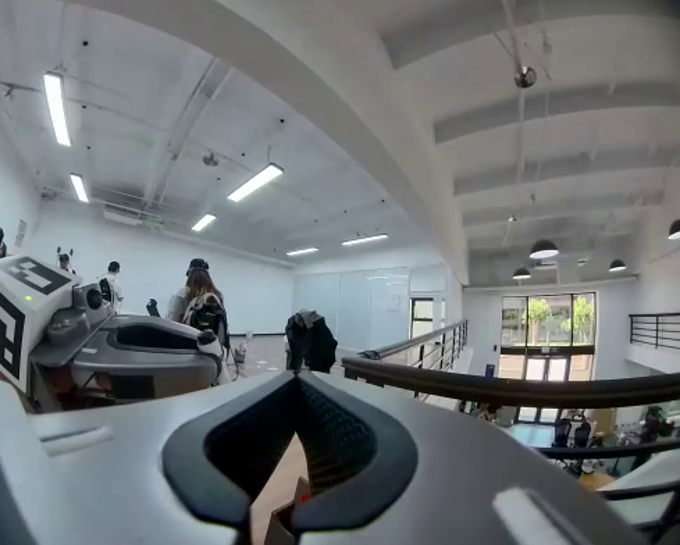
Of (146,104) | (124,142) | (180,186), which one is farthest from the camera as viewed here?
(180,186)

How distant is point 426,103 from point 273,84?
2399 mm

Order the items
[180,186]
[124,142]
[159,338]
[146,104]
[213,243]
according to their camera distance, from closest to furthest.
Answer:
[159,338] → [146,104] → [124,142] → [180,186] → [213,243]

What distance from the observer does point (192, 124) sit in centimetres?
196.1

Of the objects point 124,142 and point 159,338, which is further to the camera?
point 124,142

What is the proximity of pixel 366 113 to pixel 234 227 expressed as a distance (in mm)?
5730

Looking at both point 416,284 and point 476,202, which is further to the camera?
point 416,284

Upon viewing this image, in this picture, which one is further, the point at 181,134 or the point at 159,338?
the point at 181,134

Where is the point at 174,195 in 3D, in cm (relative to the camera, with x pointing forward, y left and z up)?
(387.5, 382.5, 188.5)

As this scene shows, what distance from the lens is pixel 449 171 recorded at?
350.1cm

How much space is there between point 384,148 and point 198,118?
2394 mm

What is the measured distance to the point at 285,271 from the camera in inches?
275.43

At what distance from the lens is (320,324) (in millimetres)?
2209

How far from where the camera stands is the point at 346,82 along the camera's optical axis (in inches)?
35.26

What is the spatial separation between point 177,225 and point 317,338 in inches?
199.61

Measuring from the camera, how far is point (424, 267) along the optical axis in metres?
5.413

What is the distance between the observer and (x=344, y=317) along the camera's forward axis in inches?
229.89

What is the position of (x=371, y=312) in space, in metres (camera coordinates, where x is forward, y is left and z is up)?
(5.587, -0.862, -1.046)

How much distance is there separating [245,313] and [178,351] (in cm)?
650.3

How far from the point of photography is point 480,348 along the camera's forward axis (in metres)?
5.788

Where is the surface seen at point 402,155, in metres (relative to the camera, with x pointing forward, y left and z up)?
(1.449, -0.481, 0.858)

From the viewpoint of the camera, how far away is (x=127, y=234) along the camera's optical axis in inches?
143.38

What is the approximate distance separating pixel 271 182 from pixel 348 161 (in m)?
1.596
